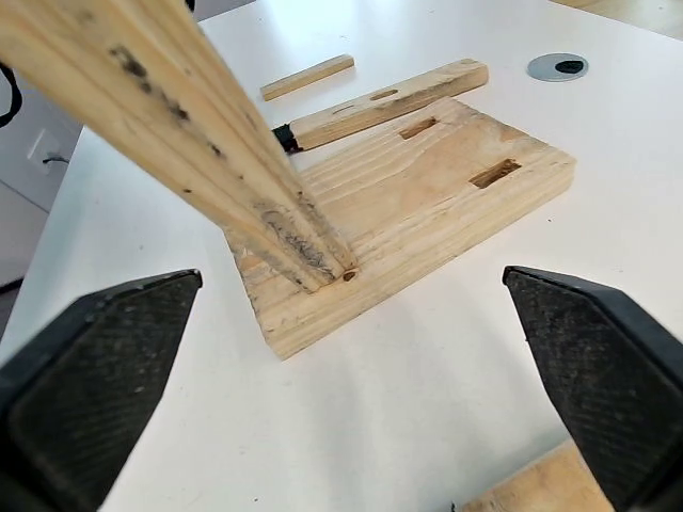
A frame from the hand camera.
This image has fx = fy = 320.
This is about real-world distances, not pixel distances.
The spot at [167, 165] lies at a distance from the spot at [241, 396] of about 14 cm.
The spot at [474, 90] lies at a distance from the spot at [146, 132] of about 35 cm.
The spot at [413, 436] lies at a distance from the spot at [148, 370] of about 13 cm.
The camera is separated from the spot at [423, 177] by 23 cm.
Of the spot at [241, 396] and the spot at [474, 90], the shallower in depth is the spot at [241, 396].
